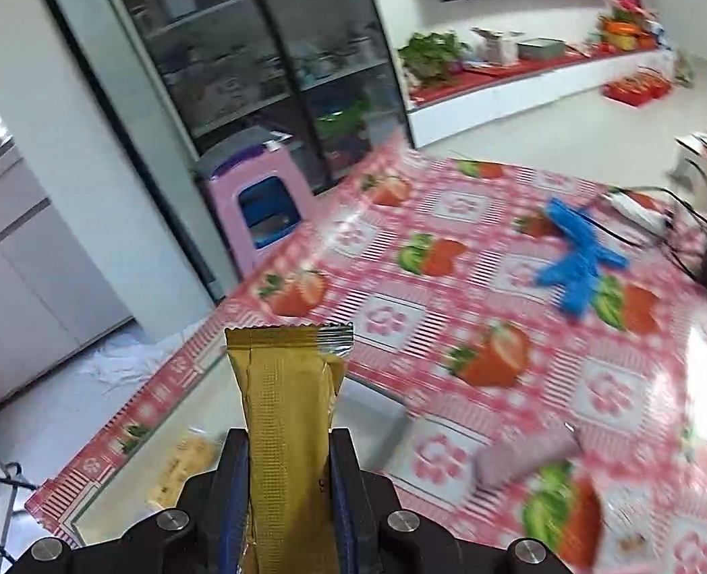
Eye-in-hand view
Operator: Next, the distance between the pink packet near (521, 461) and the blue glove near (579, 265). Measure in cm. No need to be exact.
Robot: around 23 cm
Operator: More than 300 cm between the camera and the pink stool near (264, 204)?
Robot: no
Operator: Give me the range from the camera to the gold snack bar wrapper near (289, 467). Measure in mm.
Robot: around 101 mm
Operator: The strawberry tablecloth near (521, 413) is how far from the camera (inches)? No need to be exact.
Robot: around 13 in
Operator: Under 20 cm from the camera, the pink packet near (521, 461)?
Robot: no
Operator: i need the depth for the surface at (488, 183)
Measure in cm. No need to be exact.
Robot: around 60 cm
